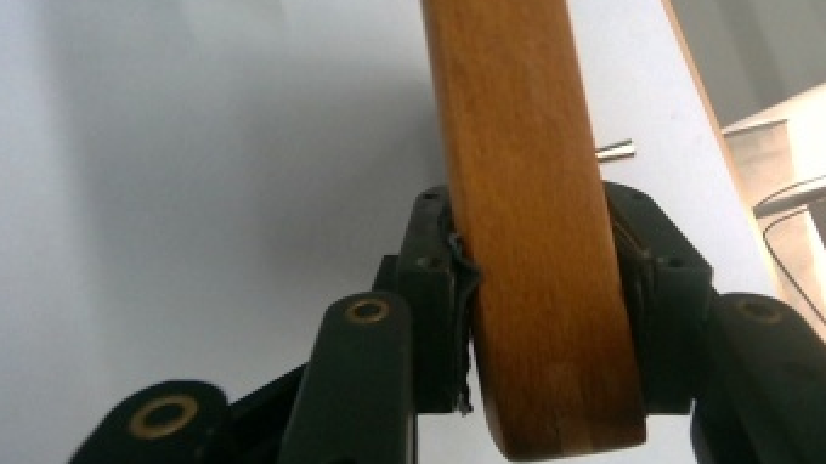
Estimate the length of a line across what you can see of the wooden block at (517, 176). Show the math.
Physical size ≈ 2.4 cm
Edge pixels: (451, 188), (597, 163)
Size in pixels = √((597 - 451)² + (188 - 163)²) = 148 px
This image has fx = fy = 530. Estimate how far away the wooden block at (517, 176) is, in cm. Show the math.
Distance = focal length · physical size / size in pixels = 530 · 2.4 / 148 = 8.6 cm
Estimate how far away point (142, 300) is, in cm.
15.2
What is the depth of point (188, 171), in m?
0.170
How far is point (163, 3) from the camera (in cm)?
18.2
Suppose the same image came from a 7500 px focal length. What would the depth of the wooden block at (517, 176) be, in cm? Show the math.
Distance = focal length · physical size / size in pixels = 7500 · 2.4 / 148 = 121.6 cm
